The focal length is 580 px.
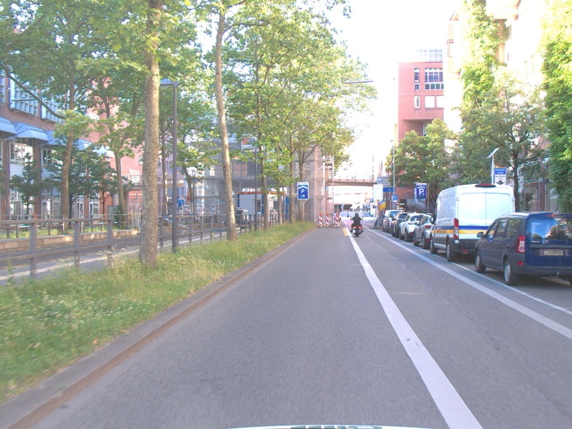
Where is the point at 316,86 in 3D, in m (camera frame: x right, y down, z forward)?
(2.03, -8.10, 38.25)

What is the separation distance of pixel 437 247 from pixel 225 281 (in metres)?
13.4

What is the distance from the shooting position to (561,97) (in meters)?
25.6

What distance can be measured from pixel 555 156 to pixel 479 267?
13.5 metres

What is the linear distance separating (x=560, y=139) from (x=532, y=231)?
1484cm

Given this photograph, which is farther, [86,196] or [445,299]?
[86,196]

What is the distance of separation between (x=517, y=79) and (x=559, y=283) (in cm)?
2352

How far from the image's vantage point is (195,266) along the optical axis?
41.5 ft

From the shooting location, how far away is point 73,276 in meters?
9.22

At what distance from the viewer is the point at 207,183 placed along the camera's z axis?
73.4m

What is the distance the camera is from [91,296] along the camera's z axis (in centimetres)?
837

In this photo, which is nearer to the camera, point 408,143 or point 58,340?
point 58,340

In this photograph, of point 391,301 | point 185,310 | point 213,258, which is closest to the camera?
point 185,310

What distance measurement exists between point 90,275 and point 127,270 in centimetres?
82

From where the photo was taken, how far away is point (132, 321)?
7265 mm

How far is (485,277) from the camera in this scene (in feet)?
45.7

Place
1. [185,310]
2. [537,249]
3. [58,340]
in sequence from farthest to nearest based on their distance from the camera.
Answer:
[537,249] > [185,310] > [58,340]

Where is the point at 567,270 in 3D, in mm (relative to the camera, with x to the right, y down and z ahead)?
(6029, 1141, 12167)

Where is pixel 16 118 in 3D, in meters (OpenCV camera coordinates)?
(-24.75, -8.41, 53.99)

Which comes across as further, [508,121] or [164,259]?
[508,121]

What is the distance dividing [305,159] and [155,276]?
55.8m

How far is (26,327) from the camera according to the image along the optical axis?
6244 mm

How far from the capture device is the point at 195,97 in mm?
56668
